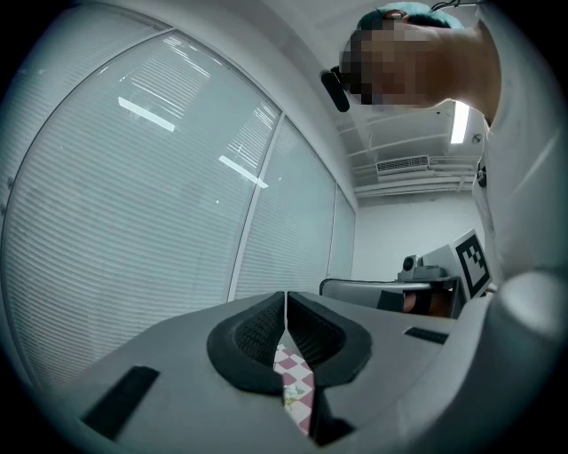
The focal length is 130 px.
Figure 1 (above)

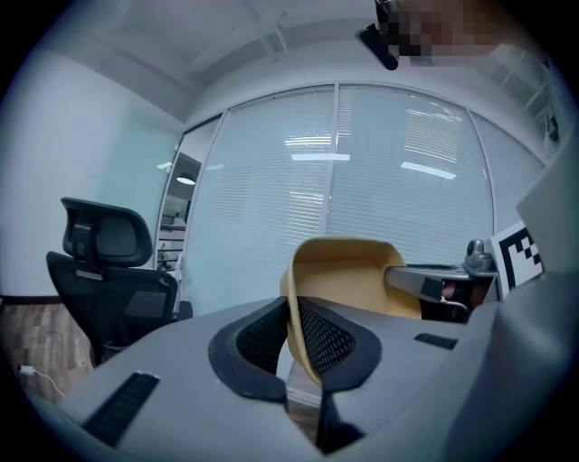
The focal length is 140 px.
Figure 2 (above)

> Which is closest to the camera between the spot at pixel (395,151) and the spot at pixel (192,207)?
The spot at pixel (395,151).
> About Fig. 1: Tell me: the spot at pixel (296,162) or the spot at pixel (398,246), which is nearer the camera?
The spot at pixel (296,162).
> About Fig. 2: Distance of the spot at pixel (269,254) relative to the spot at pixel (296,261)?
632 millimetres.
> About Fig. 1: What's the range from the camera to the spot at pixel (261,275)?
726 millimetres.
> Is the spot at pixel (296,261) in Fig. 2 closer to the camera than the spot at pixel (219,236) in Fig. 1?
Yes.
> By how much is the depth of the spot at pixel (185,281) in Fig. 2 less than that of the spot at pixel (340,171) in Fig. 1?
818 millimetres.
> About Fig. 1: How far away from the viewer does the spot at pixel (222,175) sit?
582 millimetres.
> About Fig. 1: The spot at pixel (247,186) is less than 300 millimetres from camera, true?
No.
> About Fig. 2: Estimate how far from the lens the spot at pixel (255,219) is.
799 millimetres.
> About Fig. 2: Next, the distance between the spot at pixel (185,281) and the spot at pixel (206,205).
709 millimetres.
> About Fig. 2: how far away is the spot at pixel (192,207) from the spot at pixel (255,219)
683 millimetres.
